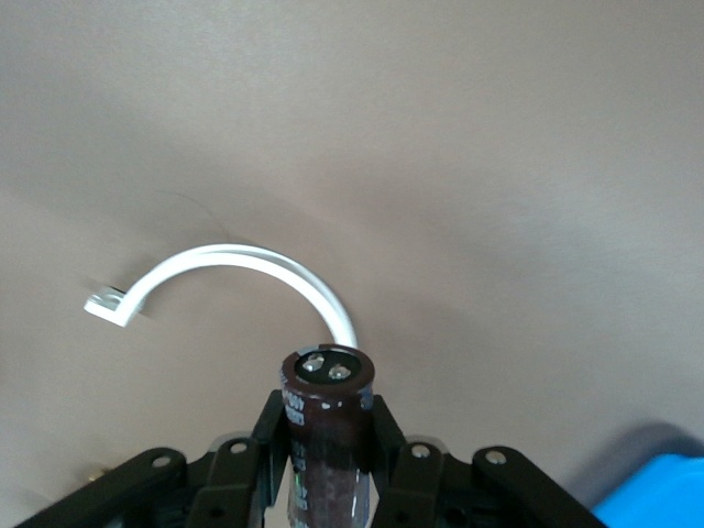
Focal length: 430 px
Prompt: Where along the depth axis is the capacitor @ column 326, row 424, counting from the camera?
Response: 126 mm

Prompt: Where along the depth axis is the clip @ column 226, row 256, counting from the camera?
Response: 256 mm

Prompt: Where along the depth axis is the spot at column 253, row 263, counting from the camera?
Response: 257 mm

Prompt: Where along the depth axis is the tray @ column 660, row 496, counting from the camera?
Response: 299 mm

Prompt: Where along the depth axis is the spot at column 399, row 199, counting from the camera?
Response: 268 mm

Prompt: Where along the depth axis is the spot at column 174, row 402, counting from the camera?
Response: 316 mm

